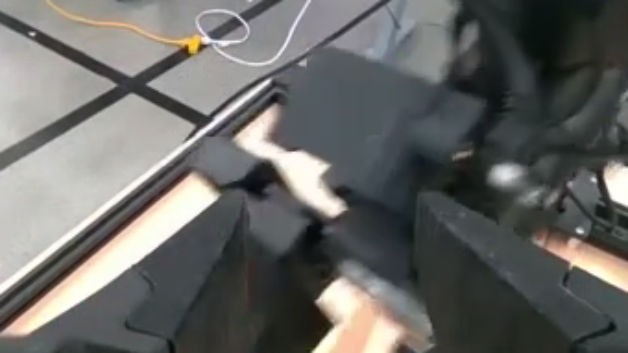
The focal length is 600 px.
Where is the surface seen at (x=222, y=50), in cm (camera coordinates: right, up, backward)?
(-40.7, 55.5, -259.3)

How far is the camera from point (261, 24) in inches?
111.07

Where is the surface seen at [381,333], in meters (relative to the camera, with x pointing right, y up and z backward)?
(0.062, -0.147, -0.586)

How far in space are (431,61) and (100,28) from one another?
5.003 ft

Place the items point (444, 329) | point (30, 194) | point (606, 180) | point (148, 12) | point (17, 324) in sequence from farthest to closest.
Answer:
point (148, 12) > point (30, 194) > point (606, 180) > point (17, 324) > point (444, 329)

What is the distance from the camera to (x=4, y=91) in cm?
215.1

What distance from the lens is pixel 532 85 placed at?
0.187 metres

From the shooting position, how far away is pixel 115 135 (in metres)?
2.064

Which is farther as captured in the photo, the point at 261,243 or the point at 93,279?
the point at 93,279

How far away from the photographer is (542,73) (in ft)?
0.626

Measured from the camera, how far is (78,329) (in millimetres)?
61

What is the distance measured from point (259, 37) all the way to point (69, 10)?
0.893 m

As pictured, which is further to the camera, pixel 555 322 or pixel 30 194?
pixel 30 194

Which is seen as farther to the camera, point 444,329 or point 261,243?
point 261,243

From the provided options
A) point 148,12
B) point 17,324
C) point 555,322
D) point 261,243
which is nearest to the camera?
point 555,322

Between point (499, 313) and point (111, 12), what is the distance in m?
2.905

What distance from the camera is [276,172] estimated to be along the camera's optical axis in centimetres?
22.4

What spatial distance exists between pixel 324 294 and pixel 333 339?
366 mm

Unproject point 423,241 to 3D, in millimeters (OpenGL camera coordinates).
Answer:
(18, -10, -100)

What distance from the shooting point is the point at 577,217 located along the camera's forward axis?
2.359ft

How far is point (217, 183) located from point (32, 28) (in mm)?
2657

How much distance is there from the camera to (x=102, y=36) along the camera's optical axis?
2.538m

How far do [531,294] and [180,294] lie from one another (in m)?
0.040
